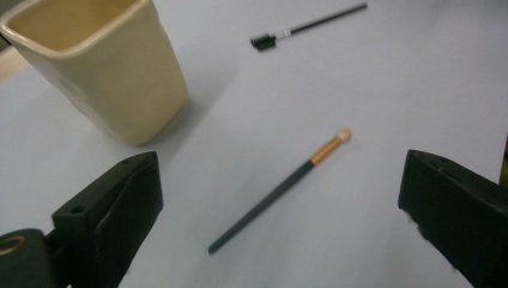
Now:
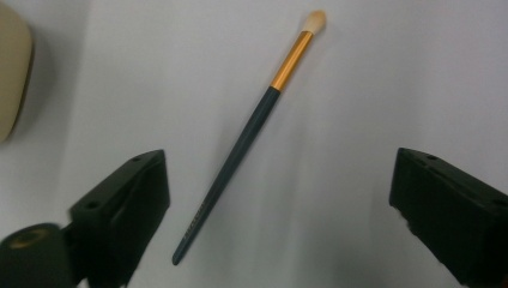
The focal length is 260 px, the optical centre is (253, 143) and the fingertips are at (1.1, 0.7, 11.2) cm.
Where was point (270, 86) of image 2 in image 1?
[309, 159]
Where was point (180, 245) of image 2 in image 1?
[217, 240]
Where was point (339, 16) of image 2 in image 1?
[361, 135]
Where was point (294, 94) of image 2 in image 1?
[323, 170]
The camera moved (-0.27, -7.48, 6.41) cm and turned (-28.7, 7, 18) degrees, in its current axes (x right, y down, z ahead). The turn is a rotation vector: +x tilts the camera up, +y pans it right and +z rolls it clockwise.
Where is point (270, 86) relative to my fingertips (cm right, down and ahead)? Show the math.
In image 1: (309, 159)
Lens distortion: small
Without the rotation = (309, 159) rotated by (28.7, -7, -18) degrees = (261, 8)
Disparity in y = 8 - 86 = -78 px
Pixels from centre = 8 - 143 = -135 px
Depth = (focal length · move down - pixels from centre · move ahead) / disparity = (260 · (-7.48) - (-135) · 6.41) / (-78) = (-1944.8 - (-865.35)) / (-78) = -1079.45 / (-78) = 13.8 cm
Right of the camera = (x - centre x) · depth / focal length = (270 - 253) · 13.8 / 260 = 0.9 cm
Down from the camera = (y - centre y) · depth / focal length = (86 - 143) · 13.8 / 260 = -3.0 cm
From the fingertips = (right, down, depth) - fingertips = (0.9, -3.0, 13.8) - (1.1, 0.7, 11.2) = (-0.2, -3.7, 2.6) cm
Between the fingers? no
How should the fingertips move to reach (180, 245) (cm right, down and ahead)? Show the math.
In image 1: (217, 240)
Lens distortion: small
Without the rotation = (217, 240) rotated by (28.7, -7, -18) degrees = (198, 119)
Disparity in y = 119 - 245 = -126 px
Pixels from centre = 119 - 143 = -24 px
Depth = (focal length · move down - pixels from centre · move ahead) / disparity = (260 · (-7.48) - (-24) · 6.41) / (-126) = (-1944.8 - (-153.84)) / (-126) = -1790.96 / (-126) = 14.2 cm
Right of the camera = (x - centre x) · depth / focal length = (180 - 253) · 14.2 / 260 = -4.0 cm
Down from the camera = (y - centre y) · depth / focal length = (245 - 143) · 14.2 / 260 = 5.6 cm
From the fingertips = (right, down, depth) - fingertips = (-4.0, 5.6, 14.2) - (1.1, 0.7, 11.2) = (-5.1, 4.9, 3.0) cm
Between the fingers? no
